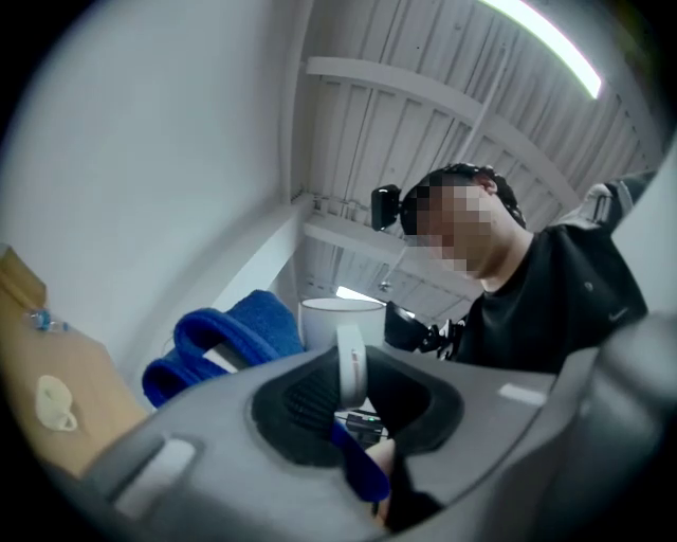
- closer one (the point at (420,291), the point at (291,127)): point at (291,127)
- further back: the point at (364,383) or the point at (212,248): point at (212,248)
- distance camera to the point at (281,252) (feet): 5.3
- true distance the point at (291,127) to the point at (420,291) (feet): 10.2
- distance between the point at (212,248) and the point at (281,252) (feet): 2.4
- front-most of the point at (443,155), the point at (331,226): point at (443,155)
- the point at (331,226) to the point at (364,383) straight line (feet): 6.4
